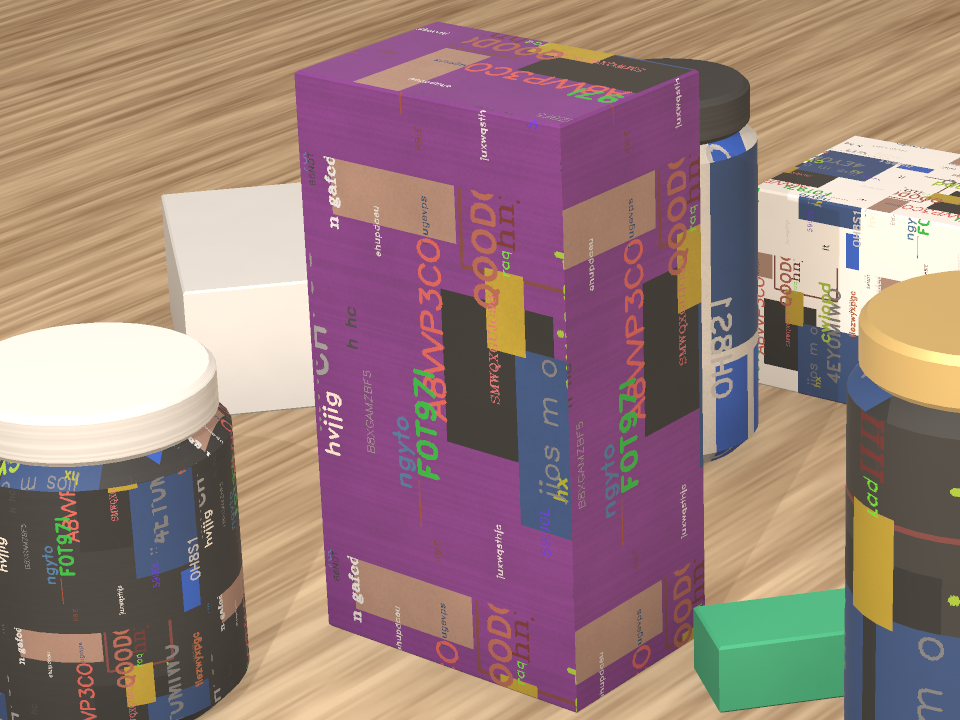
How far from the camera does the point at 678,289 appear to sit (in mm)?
850

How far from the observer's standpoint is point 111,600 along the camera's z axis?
0.829 metres

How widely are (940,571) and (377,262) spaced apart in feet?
0.643

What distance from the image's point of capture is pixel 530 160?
802 millimetres

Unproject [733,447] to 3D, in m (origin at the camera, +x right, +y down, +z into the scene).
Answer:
(0.086, 0.030, 1.016)

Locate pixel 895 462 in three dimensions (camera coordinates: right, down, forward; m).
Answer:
(0.103, 0.025, 0.742)

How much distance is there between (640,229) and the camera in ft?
2.722

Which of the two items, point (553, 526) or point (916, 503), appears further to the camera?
point (553, 526)

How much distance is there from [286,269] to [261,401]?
0.157 ft

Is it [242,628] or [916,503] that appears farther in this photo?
[242,628]

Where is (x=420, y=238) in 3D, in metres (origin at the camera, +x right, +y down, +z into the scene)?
(-0.017, -0.034, 0.838)

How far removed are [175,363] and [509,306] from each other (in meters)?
0.098

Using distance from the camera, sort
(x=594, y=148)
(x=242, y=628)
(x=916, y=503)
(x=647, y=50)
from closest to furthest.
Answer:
(x=916, y=503) < (x=594, y=148) < (x=242, y=628) < (x=647, y=50)

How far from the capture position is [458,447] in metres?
0.854

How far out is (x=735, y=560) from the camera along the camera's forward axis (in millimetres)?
946

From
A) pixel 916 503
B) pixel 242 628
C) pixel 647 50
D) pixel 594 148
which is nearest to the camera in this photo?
pixel 916 503

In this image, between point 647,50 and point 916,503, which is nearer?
point 916,503

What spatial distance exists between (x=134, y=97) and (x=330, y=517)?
58.8 centimetres

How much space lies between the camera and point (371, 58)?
85.8 cm

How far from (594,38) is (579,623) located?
707 millimetres

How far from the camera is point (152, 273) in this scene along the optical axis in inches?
47.79

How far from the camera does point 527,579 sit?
852mm

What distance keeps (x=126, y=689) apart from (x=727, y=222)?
26.8cm
